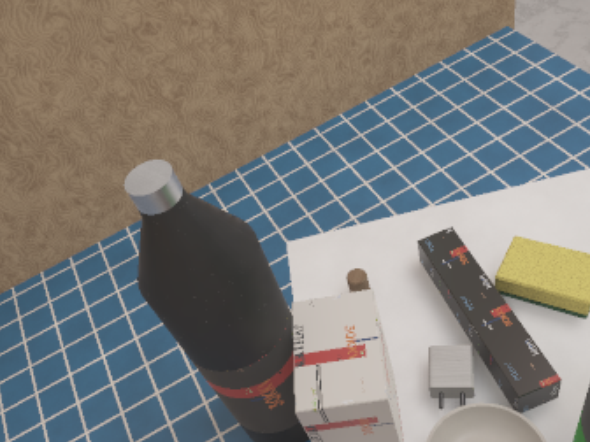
distance between the surface at (x=301, y=434) and the plug at pixel (x=450, y=372): 15 centimeters
viewer distance to the surface at (x=215, y=11): 71 centimeters
depth to the plug at pixel (x=450, y=372): 54 centimeters
